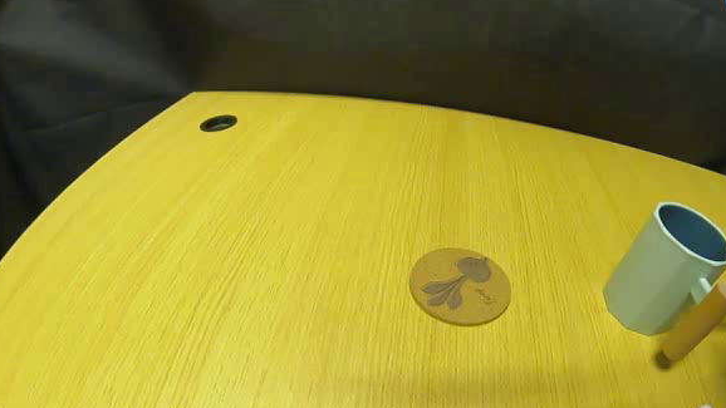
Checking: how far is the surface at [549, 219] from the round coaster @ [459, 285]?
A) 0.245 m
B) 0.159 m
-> B
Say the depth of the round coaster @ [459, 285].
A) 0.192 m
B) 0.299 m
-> B
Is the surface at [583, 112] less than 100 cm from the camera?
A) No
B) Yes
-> B
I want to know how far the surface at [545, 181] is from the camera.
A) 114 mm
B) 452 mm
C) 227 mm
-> B
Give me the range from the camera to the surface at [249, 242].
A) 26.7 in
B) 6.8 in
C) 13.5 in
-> C
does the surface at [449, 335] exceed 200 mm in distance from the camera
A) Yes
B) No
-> A
